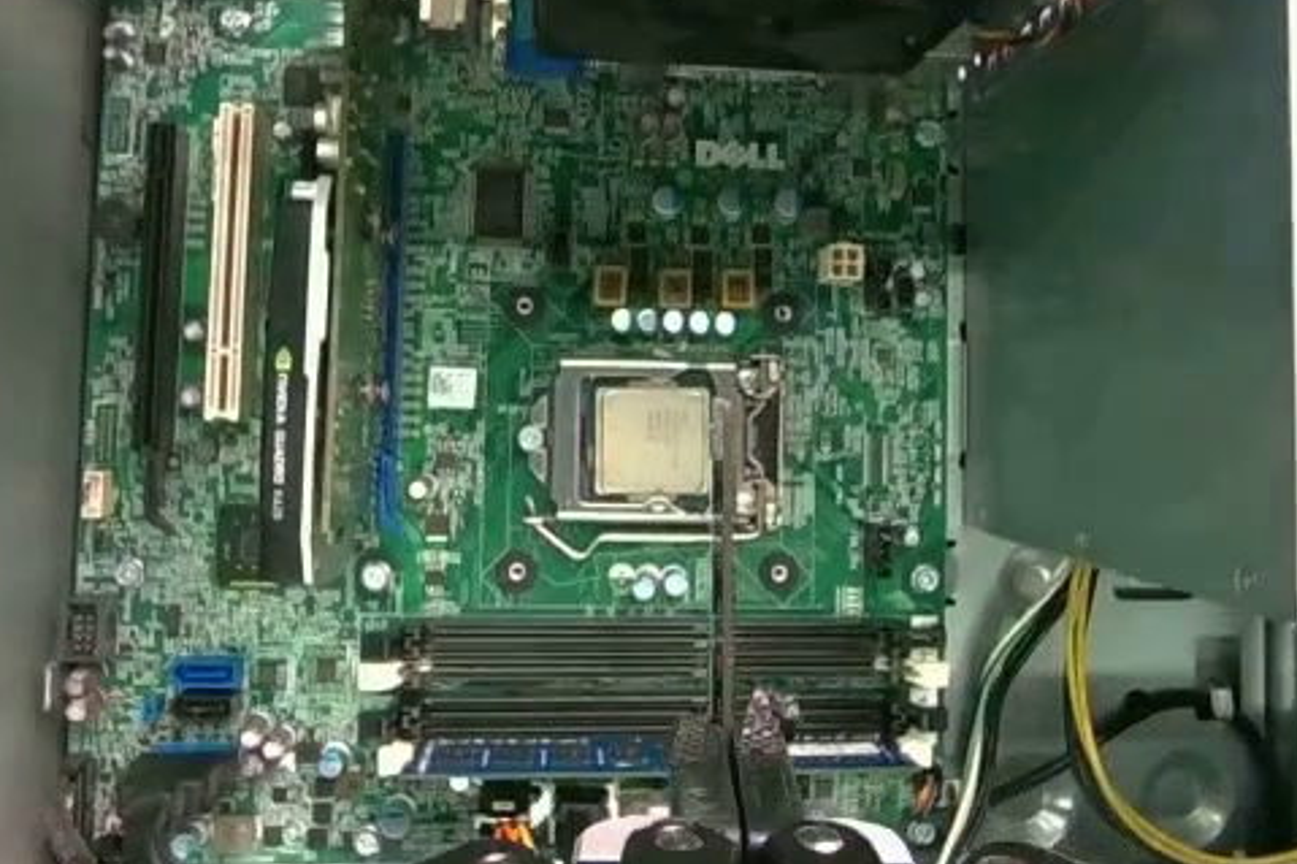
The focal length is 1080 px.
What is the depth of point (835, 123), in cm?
31.9
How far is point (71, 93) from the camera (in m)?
0.289
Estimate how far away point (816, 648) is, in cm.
30.6
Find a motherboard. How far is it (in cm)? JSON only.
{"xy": [521, 399], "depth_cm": 30.5}
